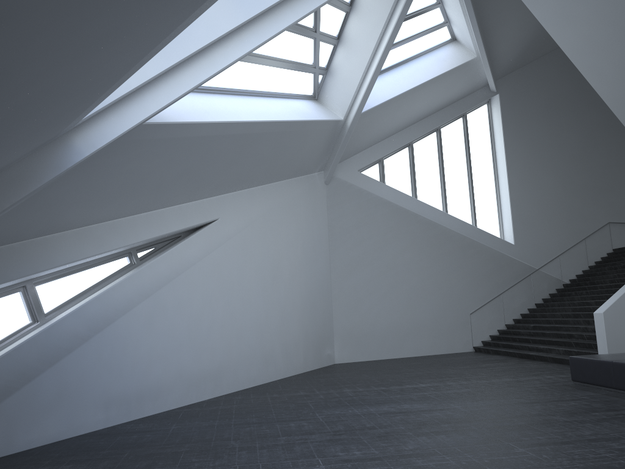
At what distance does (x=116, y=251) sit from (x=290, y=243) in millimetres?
5826

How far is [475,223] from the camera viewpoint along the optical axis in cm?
2005

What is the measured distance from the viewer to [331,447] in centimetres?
626

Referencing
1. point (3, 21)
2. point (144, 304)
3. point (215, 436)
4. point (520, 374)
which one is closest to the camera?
point (3, 21)

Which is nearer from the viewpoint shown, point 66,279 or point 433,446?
point 433,446

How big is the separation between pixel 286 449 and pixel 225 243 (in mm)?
5986

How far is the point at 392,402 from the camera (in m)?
9.13

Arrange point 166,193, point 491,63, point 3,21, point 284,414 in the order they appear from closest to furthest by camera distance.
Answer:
point 3,21 → point 284,414 → point 166,193 → point 491,63

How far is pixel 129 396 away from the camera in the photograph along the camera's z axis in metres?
8.58

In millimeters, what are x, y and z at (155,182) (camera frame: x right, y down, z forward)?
(-2731, -907, 9406)

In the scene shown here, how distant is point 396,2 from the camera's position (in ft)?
42.5

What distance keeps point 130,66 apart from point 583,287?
18250mm

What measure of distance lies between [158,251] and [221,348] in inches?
92.2

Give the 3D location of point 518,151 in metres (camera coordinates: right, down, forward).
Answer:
(7.92, -3.20, 20.80)

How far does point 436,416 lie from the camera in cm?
773

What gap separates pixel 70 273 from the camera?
343 inches

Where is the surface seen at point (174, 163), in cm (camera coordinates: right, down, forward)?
(-243, -124, 952)

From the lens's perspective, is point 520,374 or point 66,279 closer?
point 66,279

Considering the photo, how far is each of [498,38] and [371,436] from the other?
1566cm

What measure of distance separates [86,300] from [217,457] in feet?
12.0

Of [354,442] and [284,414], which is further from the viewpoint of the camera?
[284,414]

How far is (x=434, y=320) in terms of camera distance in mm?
18094

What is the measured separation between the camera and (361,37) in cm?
1384
